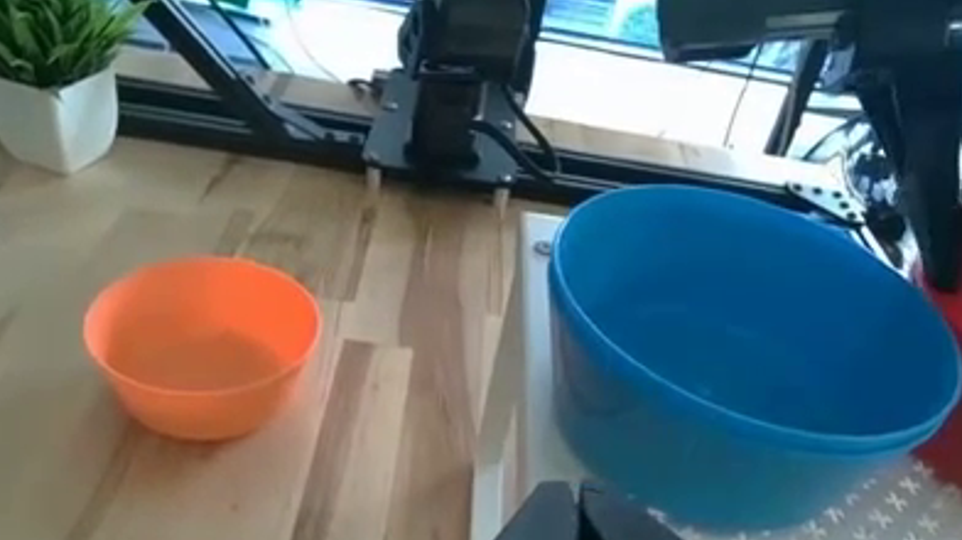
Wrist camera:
Prompt: To reach the blue bowl seen at (x=761, y=374), which is stationary, would the orange plastic bowl seen at (x=204, y=325) move closer to the camera or farther from the camera?
Response: closer

Prompt: Is the orange plastic bowl seen at (x=204, y=325) narrow enough to fit between the fingers when they open to 50 mm?
Response: no

Prompt: The orange plastic bowl seen at (x=204, y=325) is where the blue bowl seen at (x=761, y=374) has to end up. Which way does it move, left or right?
Response: left

